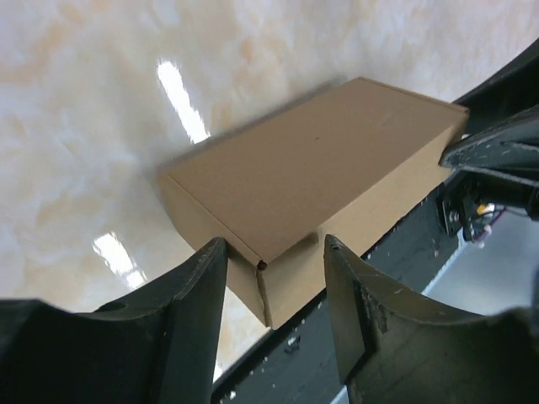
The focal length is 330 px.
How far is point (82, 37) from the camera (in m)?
0.17
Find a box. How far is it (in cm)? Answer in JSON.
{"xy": [343, 163], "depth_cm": 18.0}
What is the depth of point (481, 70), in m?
0.42
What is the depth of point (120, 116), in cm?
18.6
